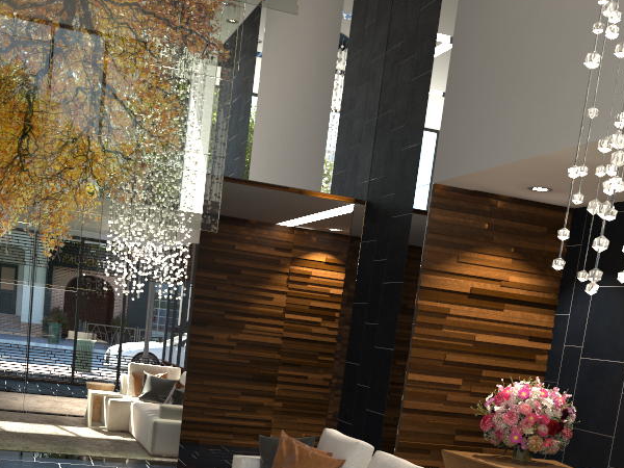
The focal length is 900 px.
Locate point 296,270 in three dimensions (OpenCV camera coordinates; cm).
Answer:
(-19, 46, 1157)

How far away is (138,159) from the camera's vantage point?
720 centimetres

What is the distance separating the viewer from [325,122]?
869 cm

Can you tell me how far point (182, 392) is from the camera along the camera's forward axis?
8093mm

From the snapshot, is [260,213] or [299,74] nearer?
[299,74]

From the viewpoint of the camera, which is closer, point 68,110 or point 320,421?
point 68,110

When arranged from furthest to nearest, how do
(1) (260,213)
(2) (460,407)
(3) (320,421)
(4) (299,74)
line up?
1. (3) (320,421)
2. (1) (260,213)
3. (4) (299,74)
4. (2) (460,407)

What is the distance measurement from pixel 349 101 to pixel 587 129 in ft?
11.2

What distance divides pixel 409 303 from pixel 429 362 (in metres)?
0.51

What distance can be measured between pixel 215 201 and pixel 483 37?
7.45 feet

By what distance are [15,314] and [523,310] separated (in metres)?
4.30

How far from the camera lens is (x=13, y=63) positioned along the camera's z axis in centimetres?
695

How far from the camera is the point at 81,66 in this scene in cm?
711

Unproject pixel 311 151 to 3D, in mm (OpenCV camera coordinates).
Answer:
(-10, -706, 8627)

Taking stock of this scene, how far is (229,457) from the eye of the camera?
1019 cm

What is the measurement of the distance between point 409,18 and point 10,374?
458 cm

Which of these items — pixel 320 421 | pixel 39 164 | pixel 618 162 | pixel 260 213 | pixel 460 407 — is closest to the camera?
pixel 618 162

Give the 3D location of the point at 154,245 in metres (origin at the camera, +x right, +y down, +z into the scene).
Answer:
(-1.38, 0.10, 8.11)

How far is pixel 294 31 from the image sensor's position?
864cm

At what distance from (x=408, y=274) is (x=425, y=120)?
1222mm

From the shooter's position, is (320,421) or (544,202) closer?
(544,202)

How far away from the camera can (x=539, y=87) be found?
6.25 m

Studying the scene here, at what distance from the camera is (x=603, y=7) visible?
3.05 meters
